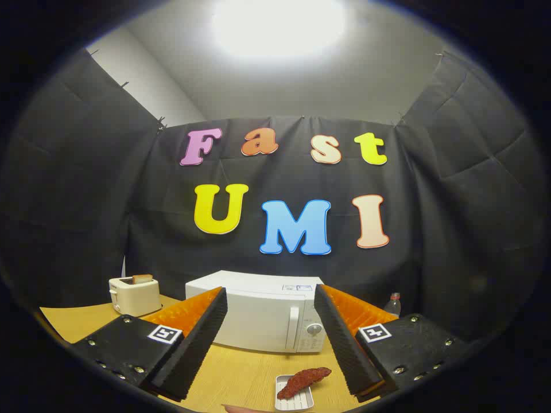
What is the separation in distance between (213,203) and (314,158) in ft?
2.072

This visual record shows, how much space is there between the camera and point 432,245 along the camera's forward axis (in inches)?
24.20

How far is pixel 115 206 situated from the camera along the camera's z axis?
83.2 cm

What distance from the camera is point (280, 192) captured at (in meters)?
0.978

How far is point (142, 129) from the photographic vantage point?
99.1 cm

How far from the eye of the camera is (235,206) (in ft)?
3.216

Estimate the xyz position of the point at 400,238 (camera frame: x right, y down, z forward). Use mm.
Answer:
(603, 171, 748)

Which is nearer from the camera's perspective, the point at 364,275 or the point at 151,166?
the point at 364,275

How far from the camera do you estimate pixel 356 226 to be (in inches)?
33.13

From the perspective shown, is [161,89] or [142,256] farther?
[161,89]

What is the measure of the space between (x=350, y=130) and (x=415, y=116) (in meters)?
0.481

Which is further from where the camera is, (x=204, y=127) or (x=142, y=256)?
(x=204, y=127)

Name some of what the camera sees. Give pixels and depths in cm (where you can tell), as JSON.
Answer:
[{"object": "yellow wooden table", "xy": [244, 373]}, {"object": "white box-shaped microwave", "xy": [258, 315], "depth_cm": 39.4}, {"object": "cream toaster", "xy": [135, 295], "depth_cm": 46.0}, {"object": "small white ridged tray", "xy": [294, 398]}]

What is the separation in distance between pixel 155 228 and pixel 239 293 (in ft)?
2.656

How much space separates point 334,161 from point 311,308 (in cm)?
87.0

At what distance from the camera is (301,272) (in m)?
0.818

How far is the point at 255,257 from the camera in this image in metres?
0.874

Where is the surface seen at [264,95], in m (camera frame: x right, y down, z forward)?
(-0.125, -1.567, 1.931)
